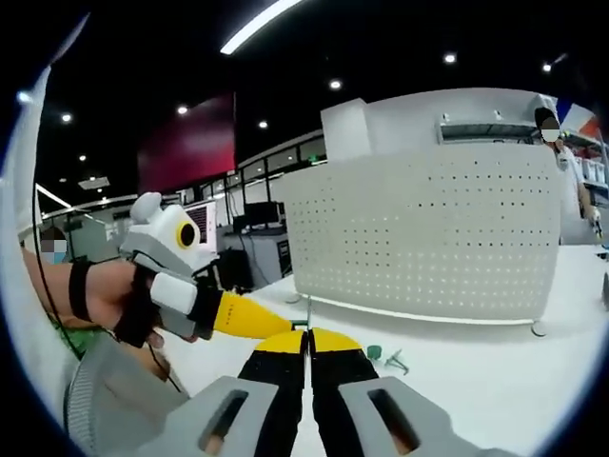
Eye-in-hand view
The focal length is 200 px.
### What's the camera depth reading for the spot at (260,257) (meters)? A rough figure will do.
2.5

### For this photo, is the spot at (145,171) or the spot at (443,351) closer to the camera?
spot at (443,351)

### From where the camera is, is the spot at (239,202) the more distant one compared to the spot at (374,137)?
Yes.

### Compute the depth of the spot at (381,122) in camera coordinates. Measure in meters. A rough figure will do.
2.5

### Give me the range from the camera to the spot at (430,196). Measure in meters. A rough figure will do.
0.3

